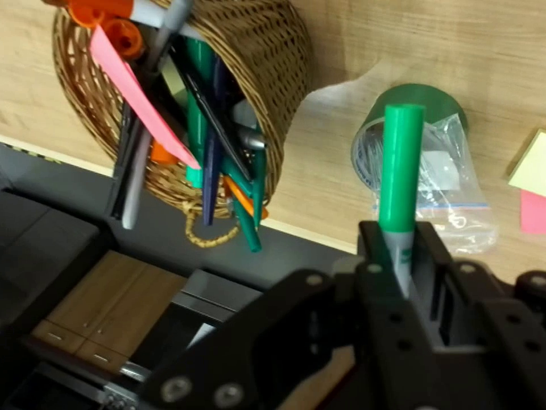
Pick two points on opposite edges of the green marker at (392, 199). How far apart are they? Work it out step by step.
True size ≈ 1.3 cm
Edges: (380, 198), (416, 201)
Apparent size = √((416 - 380)² + (201 - 198)²) = 36 px
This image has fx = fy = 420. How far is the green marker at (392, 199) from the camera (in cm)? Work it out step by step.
Depth = focal length × true size / apparent size = 420 × 1.3 / 36 = 15.2 cm
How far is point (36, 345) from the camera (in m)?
2.39
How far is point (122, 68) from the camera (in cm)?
22.8
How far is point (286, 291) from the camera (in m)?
0.11
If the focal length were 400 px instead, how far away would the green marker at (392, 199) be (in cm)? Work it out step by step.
Depth = focal length × true size / apparent size = 400 × 1.3 / 36 = 14.4 cm
